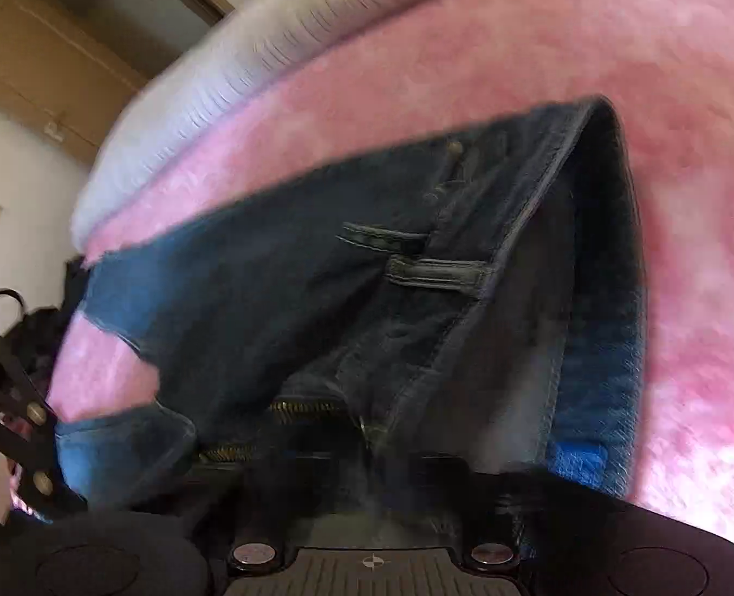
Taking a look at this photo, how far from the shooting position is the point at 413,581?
48mm

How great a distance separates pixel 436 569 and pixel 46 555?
64 mm

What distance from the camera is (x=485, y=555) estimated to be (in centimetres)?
5.3

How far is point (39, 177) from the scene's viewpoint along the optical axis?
1.35 meters

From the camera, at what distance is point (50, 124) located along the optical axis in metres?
1.31

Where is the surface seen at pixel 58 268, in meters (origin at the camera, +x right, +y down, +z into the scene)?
(-1.383, -0.175, 1.455)

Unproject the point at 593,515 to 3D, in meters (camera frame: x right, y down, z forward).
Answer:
(0.043, 0.039, 0.060)

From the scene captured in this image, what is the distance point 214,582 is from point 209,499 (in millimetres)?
24

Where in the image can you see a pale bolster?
(222, 96)

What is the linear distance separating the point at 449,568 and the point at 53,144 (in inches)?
84.48

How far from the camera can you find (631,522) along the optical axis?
0.180 ft

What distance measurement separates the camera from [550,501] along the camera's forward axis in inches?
2.66

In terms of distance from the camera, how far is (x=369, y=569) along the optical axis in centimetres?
5.1

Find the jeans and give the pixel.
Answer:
(374,290)

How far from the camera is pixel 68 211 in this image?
4.896 feet
